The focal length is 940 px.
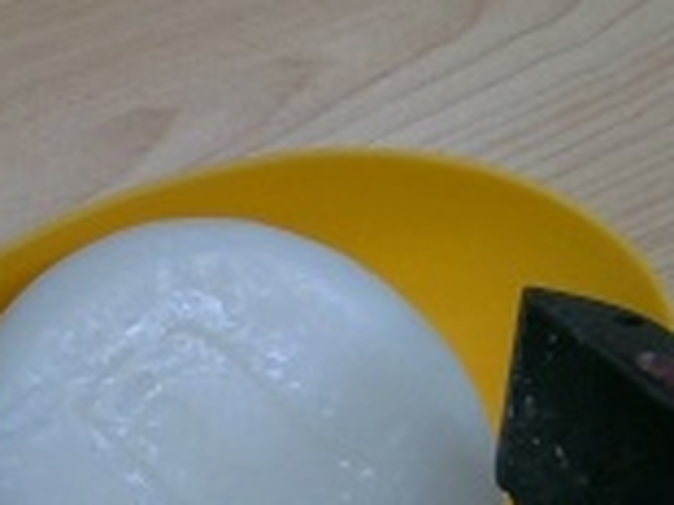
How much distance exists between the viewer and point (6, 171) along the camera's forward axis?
0.177 m

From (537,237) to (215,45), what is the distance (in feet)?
0.341

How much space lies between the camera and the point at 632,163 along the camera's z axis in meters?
0.225

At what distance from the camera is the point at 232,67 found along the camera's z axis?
20.5cm

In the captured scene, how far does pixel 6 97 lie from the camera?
0.185m

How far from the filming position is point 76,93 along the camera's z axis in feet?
0.624

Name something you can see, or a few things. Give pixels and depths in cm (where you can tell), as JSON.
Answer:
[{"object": "yellow bowl", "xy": [515, 241], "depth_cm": 12.7}, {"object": "glossy white ball", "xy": [228, 502]}]

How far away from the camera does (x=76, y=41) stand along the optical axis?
7.72 inches

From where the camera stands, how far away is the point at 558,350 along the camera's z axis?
9.4 centimetres

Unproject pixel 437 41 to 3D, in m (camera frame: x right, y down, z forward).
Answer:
(0.021, -0.047, 0.225)

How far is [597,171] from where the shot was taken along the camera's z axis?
221 mm

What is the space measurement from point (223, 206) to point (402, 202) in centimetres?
2.5

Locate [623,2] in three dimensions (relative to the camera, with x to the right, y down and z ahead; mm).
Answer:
(65, -59, 248)
